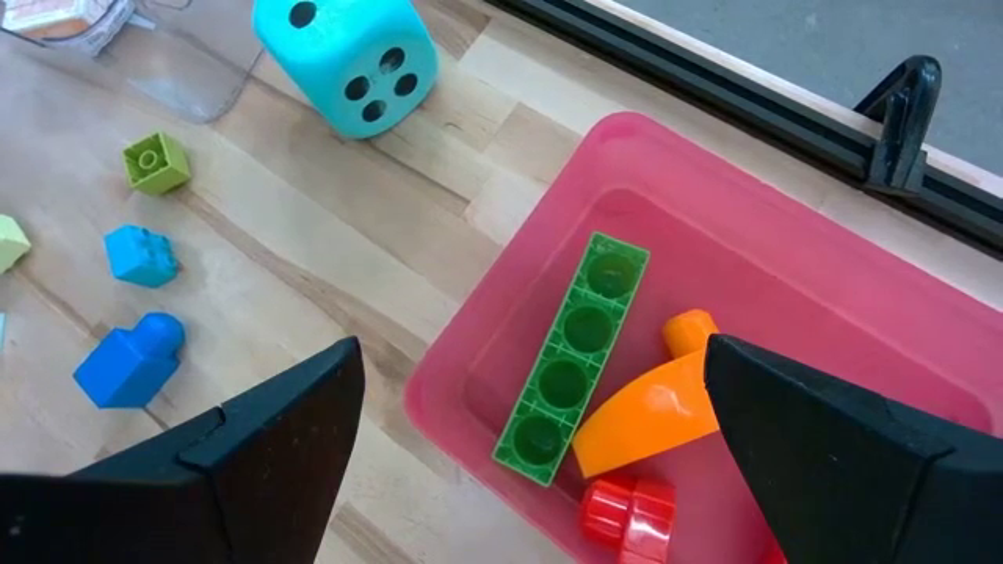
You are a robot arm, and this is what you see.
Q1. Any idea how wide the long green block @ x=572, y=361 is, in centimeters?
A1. 3.2 cm.

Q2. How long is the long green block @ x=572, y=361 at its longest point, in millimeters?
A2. 125 mm.

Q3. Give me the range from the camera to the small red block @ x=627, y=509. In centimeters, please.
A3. 21.6 cm.

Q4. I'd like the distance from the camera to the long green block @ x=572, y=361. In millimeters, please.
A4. 256 mm.

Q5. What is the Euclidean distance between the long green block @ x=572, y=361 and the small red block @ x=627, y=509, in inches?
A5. 2.8 in.

